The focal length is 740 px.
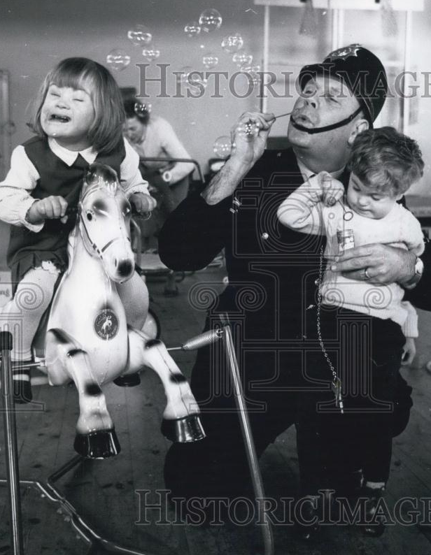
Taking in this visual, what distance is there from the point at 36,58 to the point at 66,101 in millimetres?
291

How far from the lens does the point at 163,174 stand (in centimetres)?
156

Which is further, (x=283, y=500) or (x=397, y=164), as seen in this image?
(x=283, y=500)

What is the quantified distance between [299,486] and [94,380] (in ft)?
3.20

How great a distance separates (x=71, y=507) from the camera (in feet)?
5.98

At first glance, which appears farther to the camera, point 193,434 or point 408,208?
point 408,208

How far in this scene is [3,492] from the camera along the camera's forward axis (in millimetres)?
2111

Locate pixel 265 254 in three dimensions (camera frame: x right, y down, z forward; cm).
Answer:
(11, -5, 160)

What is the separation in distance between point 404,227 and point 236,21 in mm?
605

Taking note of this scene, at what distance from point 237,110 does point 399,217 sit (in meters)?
0.41

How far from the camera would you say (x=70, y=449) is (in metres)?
2.29

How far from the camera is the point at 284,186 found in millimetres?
1550

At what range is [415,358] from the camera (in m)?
2.00

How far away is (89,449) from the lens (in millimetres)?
1176

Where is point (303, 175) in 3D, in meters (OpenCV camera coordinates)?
(0.18, -0.21, 1.55)

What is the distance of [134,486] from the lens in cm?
195

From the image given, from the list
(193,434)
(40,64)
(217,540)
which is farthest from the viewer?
(217,540)

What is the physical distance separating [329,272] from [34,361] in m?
0.61

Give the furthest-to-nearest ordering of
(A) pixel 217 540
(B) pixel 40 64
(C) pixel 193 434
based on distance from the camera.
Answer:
(A) pixel 217 540
(B) pixel 40 64
(C) pixel 193 434

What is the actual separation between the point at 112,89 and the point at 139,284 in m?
0.35

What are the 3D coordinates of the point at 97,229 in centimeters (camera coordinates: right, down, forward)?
(-19, -8, 118)

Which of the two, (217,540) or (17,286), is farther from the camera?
(217,540)

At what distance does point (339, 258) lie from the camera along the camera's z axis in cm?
147
